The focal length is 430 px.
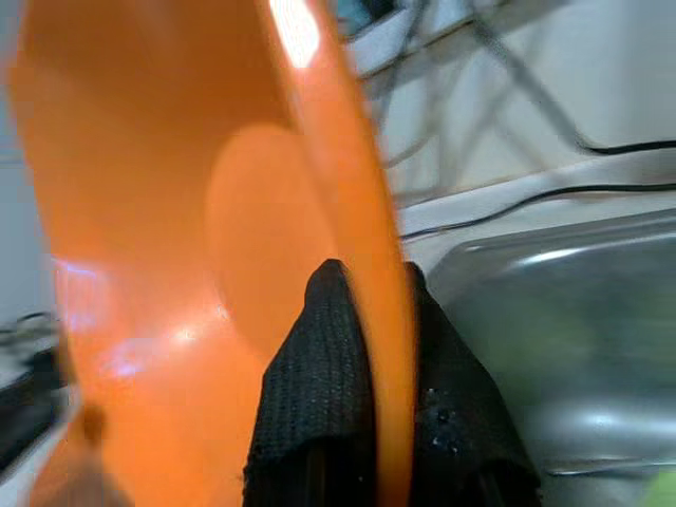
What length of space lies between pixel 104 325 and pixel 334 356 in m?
0.178

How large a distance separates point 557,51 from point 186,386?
408mm

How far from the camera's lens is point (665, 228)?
12.12 inches

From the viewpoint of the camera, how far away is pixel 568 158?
0.416m

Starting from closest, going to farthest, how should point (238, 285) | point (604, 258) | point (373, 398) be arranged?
point (373, 398)
point (238, 285)
point (604, 258)

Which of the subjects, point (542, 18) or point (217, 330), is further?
point (542, 18)

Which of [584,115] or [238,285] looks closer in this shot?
[238,285]

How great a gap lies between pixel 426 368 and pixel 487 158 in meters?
0.445

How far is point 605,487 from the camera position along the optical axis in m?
0.337

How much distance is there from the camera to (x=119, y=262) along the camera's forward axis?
19.6 cm

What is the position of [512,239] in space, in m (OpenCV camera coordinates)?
(0.165, -0.010, 0.393)

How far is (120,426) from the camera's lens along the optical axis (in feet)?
0.609

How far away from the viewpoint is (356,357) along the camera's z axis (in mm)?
61

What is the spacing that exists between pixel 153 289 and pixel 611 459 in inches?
14.92

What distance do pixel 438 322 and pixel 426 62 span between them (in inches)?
17.29

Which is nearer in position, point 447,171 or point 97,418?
point 97,418

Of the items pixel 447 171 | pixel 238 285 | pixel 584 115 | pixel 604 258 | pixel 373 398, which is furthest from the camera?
pixel 447 171

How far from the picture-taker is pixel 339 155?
0.057 m

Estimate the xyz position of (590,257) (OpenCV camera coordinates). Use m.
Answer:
(0.203, 0.006, 0.333)

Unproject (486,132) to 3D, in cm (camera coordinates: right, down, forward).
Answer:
(16.1, -12.6, 45.2)

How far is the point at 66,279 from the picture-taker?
0.641 ft

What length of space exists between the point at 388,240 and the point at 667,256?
0.342m

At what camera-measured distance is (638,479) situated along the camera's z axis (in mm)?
330
